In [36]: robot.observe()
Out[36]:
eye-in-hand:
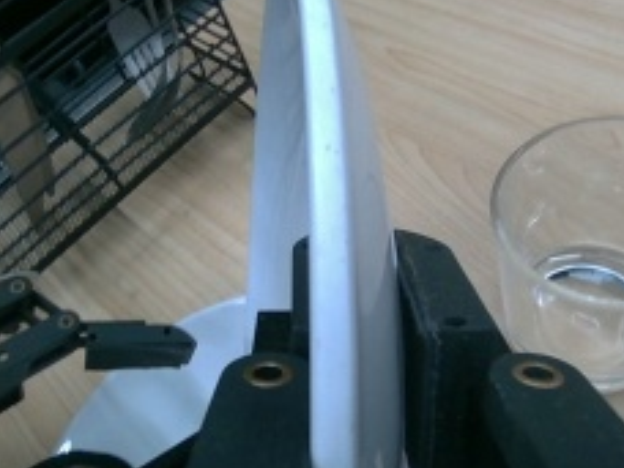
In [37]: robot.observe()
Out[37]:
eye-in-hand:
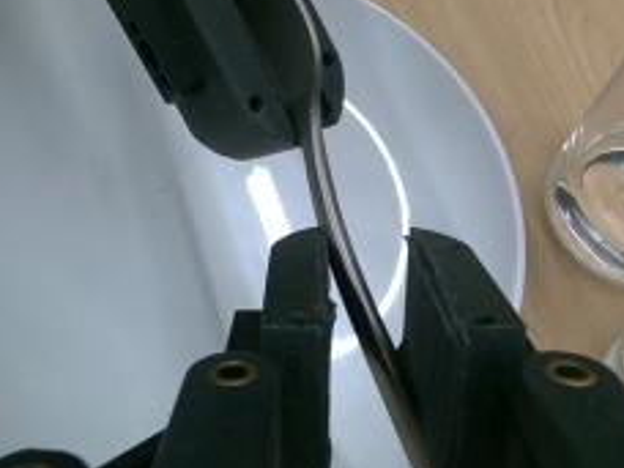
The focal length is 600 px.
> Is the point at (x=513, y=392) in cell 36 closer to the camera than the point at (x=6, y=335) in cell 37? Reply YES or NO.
YES.
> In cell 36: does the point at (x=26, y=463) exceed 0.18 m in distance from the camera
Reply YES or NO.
YES.
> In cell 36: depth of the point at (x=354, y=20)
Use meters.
0.408
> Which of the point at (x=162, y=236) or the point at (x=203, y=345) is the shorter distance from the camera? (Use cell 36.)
point at (x=203, y=345)
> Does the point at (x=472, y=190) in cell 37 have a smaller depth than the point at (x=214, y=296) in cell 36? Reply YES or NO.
YES.
